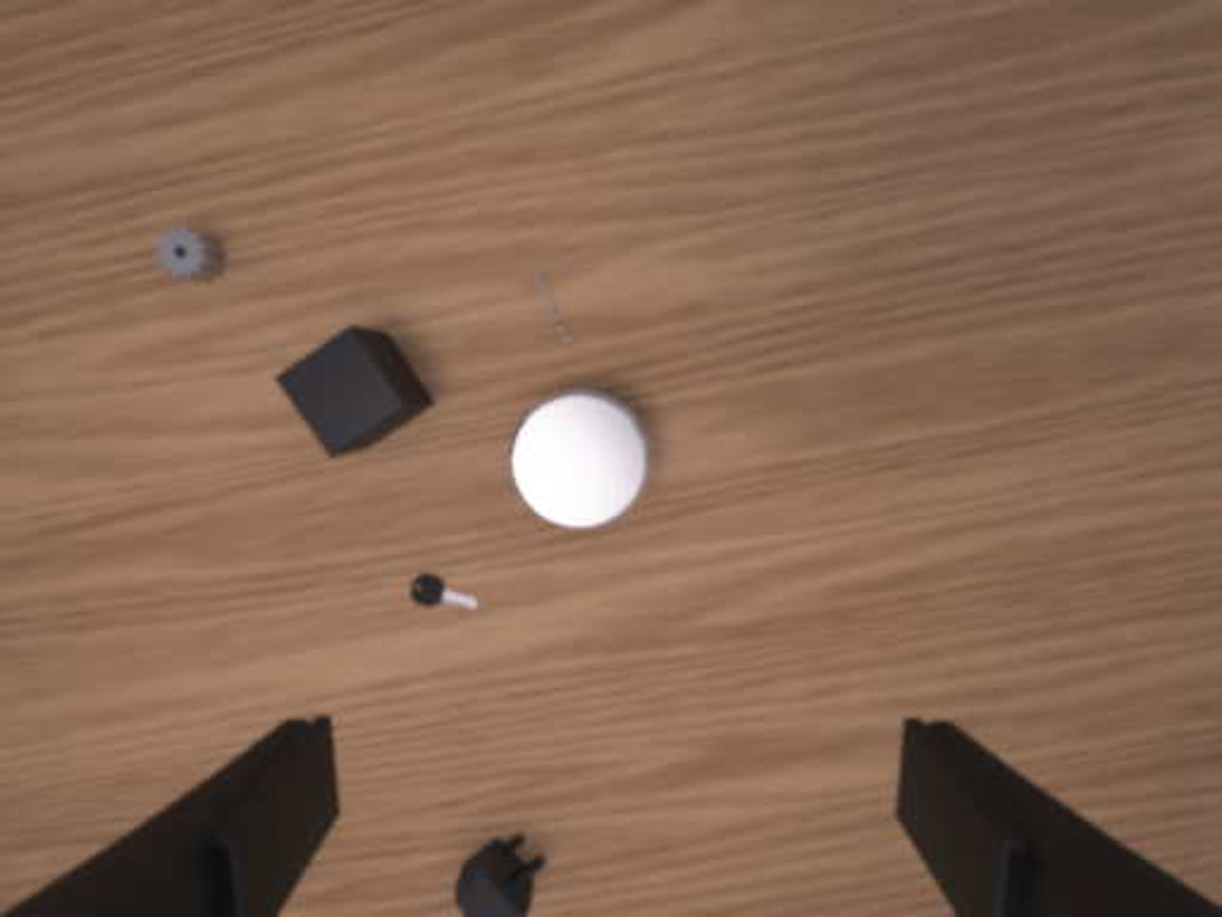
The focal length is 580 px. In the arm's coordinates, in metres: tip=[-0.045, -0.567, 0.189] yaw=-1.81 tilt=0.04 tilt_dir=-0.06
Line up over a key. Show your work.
Key: at (435, 593)
Going straight down, the gripper lands at: (619, 473)
Gap right in the image ≈ -0.123 m
Gap up in the image ≈ -0.086 m
Image right, in the arm's axes = (cos(yaw), sin(yaw)) = (cos(-1.81), sin(-1.81)) = (-0.237, -0.972)
Image up, in the arm's axes = (-sin(yaw), cos(yaw)) = (0.972, -0.237)
Move = gap right × image right + gap up × image up = -0.123 × (-0.237, -0.972) + (-0.086) × (0.972, -0.237) = (-0.054, 0.140) m
Target = tip + move = (-0.045, -0.567) + (-0.054, 0.140) = (-0.099, -0.427) m
Distance to move = √((-0.054)² + 0.140²) = 0.150 m
Already lined up (within 0.02 m)? 0.150 ≥ 0.02, so no
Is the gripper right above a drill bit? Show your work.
Drill bit: at (552, 306)
Going straight down, the gripper lands at: (619, 473)
Gap right in the image ≈ -0.042 m
Gap up in the image ≈ 0.101 m
Image right, in the arm's axes = (cos(yaw), sin(yaw)) = (cos(-1.81), sin(-1.81)) = (-0.237, -0.972)
Image up, in the arm's axes = (-sin(yaw), cos(yaw)) = (0.972, -0.237)
Move = gap right × image right + gap up × image up = -0.042 × (-0.237, -0.972) + 0.101 × (0.972, -0.237) = (0.108, 0.017) m
Target = tip + move = (-0.045, -0.567) + (0.108, 0.017) = (0.063, -0.550) m
Distance to move = √(0.108² + 0.017²) = 0.109 m
Lined up (within 0.02 m)? 0.109 ≥ 0.02, so no
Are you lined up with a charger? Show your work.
Charger: at (497, 882)
Going straight down, the gripper lands at: (619, 473)
Gap right in the image ≈ -0.080 m
Gap up in the image ≈ -0.272 m
Image right, in the arm's axes = (cos(yaw), sin(yaw)) = (cos(-1.81), sin(-1.81)) = (-0.237, -0.972)
Image up, in the arm's axes = (-sin(yaw), cos(yaw)) = (0.972, -0.237)
Move = gap right × image right + gap up × image up = -0.080 × (-0.237, -0.972) + (-0.272) × (0.972, -0.237) = (-0.245, 0.142) m
Target = tip + move = (-0.045, -0.567) + (-0.245, 0.142) = (-0.290, -0.425) m
Distance to move = √((-0.245)² + 0.142²) = 0.283 m
Lined up (within 0.02 m)? 0.283 ≥ 0.02, so no
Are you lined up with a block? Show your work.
Block: at (354, 390)
Going straight down, the gripper lands at: (619, 473)
Gap right in the image ≈ -0.147 m
Gap up in the image ≈ 0.050 m
Image right, in the arm's axes = (cos(yaw), sin(yaw)) = (cos(-1.81), sin(-1.81)) = (-0.237, -0.972)
Image up, in the arm's axes = (-sin(yaw), cos(yaw)) = (0.972, -0.237)
Move = gap right × image right + gap up × image up = -0.147 × (-0.237, -0.972) + 0.050 × (0.972, -0.237) = (0.083, 0.131) m
Target = tip + move = (-0.045, -0.567) + (0.083, 0.131) = (0.038, -0.436) m
Distance to move = √(0.083² + 0.131²) = 0.155 m
Lined up (within 0.02 m)? 0.155 ≥ 0.02, so no
